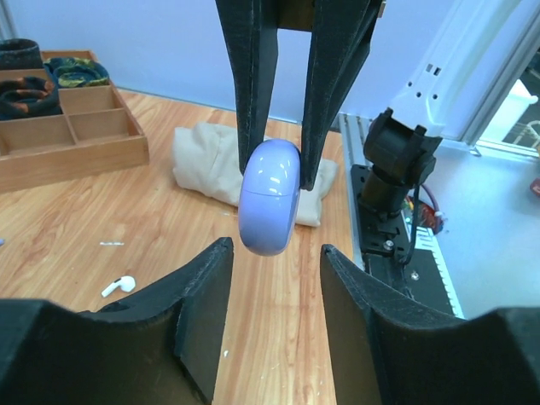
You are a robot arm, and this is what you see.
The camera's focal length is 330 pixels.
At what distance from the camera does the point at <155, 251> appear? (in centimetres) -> About 39.2 cm.
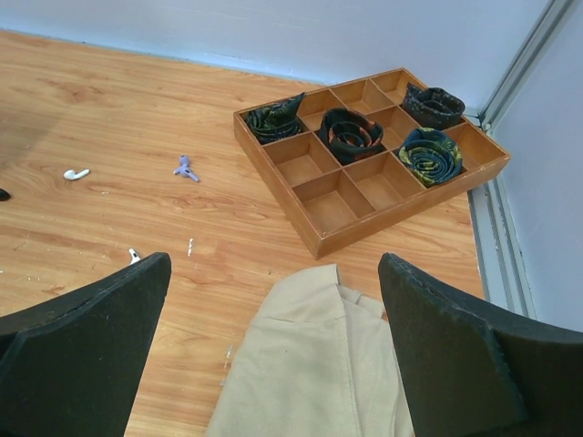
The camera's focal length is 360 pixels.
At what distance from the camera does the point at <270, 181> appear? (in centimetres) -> About 50.5 cm.
